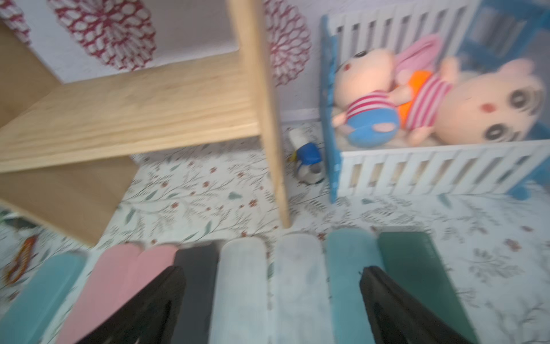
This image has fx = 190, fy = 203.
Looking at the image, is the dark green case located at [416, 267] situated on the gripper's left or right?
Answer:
right
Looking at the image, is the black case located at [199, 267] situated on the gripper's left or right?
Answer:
left
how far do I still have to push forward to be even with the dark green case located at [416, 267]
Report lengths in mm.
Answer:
112
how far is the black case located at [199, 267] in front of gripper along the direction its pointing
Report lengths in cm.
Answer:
14.1
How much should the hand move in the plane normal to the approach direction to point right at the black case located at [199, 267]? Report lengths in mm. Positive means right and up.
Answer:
-116, -176
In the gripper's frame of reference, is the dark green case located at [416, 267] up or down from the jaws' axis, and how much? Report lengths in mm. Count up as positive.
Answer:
-136
